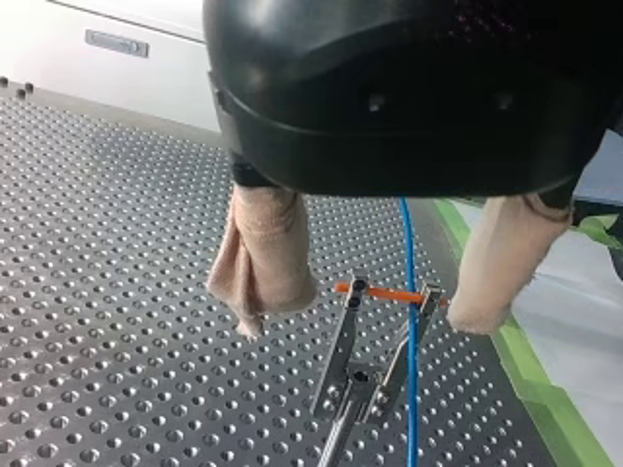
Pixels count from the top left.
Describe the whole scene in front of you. A grey metal surface covered in a grid of holes fills much of the view, with a white panel behind it and green tape and white sheeting to the right. Your dark gripper body is at the top, with two fingers wrapped in pale pinkish cloth pointing down. Between and below them, a metal clamp with two arms holds a thin orange rod, and a blue cable runs past it.
please estimate depth for point (x=160, y=386) 0.366 m
From the camera, how far is the clip at (x=355, y=366)? 0.217 m
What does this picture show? Your gripper's two cloth-wrapped fingers are above a perforated metal table, near a metal clamp holding an orange rod beside a blue cable.
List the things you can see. Two cloth-wrapped gripper fingers, metal clamp, orange rod, blue cable, perforated metal table, green tape
